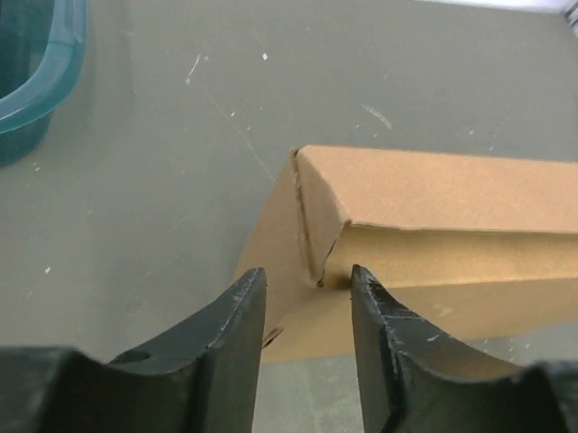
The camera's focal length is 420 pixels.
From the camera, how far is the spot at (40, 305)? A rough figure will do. 284 millimeters
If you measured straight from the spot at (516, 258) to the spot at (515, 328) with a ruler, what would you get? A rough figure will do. 178 millimeters
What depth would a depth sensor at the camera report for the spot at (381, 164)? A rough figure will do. 165 millimeters
